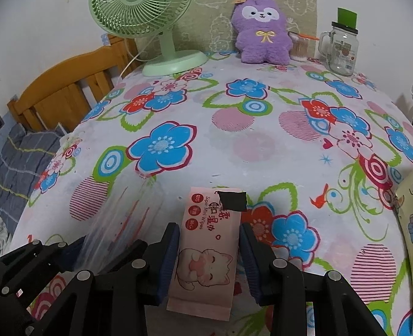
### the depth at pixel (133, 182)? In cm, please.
18.0 cm.

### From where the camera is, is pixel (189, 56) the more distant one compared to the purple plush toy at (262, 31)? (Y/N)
Y.

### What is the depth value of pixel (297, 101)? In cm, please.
24.8 cm.

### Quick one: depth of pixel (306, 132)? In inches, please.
I'd say 7.9 in.

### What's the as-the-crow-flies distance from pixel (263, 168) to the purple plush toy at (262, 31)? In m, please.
Looks like 0.358 m.

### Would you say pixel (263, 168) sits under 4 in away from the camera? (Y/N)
N.

